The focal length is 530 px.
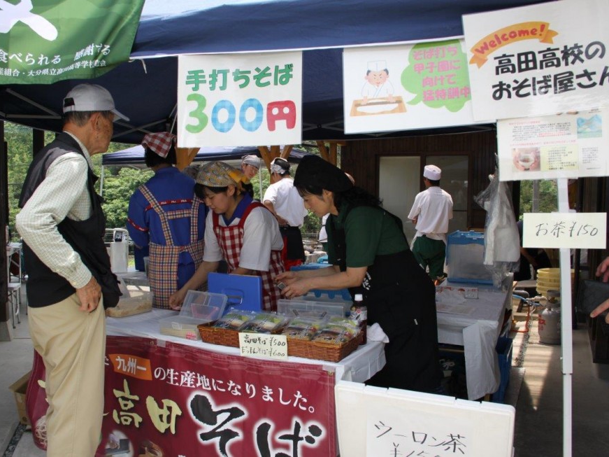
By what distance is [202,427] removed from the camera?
8.11 ft

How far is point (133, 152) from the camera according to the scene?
862 cm

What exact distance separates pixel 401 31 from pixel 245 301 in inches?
59.6

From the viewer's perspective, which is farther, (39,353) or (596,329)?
(596,329)

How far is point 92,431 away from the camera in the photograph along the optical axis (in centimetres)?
227

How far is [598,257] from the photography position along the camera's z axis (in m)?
4.94

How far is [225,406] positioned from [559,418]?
7.97 ft

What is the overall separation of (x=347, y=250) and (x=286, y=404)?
2.46 feet

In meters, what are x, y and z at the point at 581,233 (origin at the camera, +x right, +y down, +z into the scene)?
(0.98, 0.02, 1.90)

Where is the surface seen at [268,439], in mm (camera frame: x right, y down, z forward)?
(-155, 914, 2302)

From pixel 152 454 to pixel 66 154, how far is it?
153 centimetres

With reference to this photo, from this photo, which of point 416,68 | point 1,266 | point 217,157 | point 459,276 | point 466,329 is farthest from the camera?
point 217,157

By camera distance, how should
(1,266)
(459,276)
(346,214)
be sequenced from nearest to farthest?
(346,214)
(459,276)
(1,266)

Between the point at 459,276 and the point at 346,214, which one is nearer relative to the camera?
the point at 346,214

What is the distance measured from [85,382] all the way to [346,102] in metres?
1.62

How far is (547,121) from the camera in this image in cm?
198

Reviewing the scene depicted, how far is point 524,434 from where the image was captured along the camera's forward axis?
3365mm

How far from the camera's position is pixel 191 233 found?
339 cm

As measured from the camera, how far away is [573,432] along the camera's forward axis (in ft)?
11.1

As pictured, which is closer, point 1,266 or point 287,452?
point 287,452

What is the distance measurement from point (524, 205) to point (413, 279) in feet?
62.8

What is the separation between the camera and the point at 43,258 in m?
2.02

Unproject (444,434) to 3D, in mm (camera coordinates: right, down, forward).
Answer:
(488, 718, 1862)
